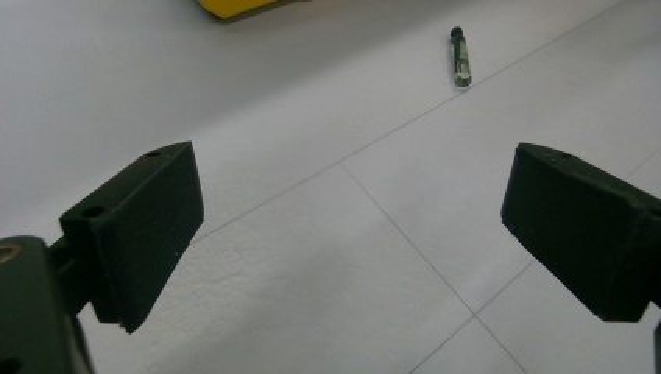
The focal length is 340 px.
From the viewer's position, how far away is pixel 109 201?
0.064 meters

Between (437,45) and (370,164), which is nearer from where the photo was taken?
(370,164)

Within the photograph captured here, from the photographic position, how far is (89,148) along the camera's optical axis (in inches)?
6.77

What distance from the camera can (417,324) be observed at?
131 mm

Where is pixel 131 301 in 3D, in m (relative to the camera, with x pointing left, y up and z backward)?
(0.038, -0.022, -0.065)

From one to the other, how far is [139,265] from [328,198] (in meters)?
0.102

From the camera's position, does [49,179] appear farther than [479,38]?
No

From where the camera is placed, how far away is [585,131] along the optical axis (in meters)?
0.192

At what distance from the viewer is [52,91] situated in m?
0.194

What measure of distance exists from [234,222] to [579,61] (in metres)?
0.246

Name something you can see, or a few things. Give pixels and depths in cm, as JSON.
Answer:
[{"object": "vial", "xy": [462, 56], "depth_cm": 21.3}]

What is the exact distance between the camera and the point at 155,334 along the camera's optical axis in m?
0.126

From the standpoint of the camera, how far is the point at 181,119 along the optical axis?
18.5cm

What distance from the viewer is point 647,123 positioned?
19.8 cm

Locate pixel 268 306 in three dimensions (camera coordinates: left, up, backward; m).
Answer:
(0.024, -0.047, -0.133)

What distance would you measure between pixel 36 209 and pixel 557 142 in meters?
0.265

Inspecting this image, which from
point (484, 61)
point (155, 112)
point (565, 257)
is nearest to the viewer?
point (565, 257)

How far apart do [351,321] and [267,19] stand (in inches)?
8.24
